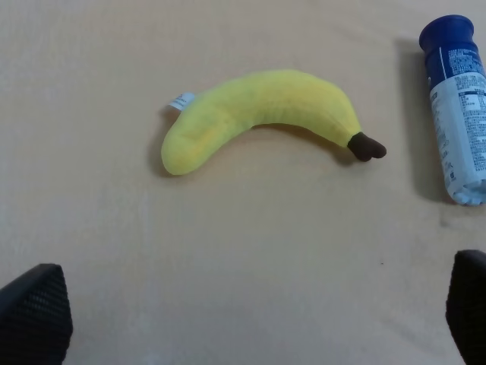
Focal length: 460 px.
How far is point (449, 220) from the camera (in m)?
0.378
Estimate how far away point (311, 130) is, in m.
0.401
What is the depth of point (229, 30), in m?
0.473
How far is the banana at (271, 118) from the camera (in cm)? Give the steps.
Physical span ≈ 15.1 cm
Edge pixels: (172, 126), (354, 113)
Span in pixels = sqrt((354 - 172)^2 + (126 - 113)^2) = 182 px
Depth = focal length * physical span / span in pixels = 460 * 15.1 / 182 = 38.2 cm
